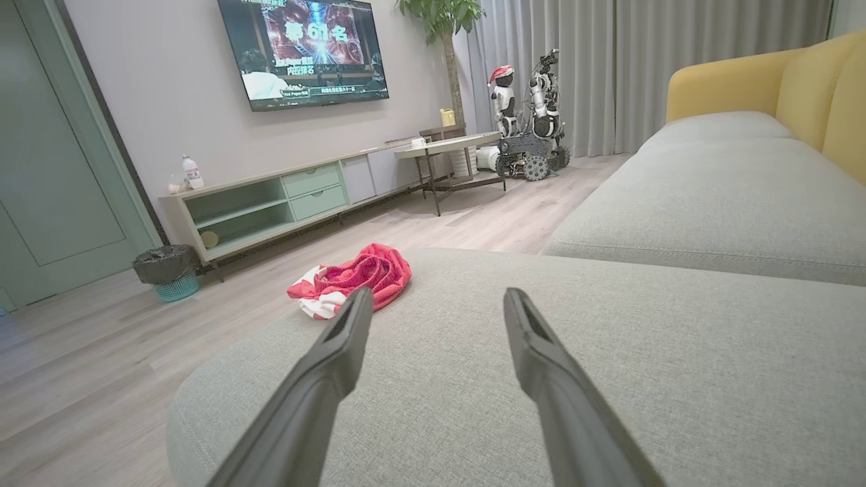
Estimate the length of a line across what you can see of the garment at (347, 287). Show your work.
Actual size ~ 16.2 cm
Endpoints: (300, 306), (408, 263)
Size in the image = sqrt((408 - 300)**2 + (306 - 263)**2) = 116 px
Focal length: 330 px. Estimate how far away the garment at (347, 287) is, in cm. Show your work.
Depth = focal length * actual size / size in the image = 330 * 16.2 / 116 = 46.1 cm
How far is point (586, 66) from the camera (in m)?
3.175
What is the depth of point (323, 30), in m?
2.355
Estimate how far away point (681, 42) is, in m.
2.686
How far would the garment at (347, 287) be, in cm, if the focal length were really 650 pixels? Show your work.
Depth = focal length * actual size / size in the image = 650 * 16.2 / 116 = 90.8 cm
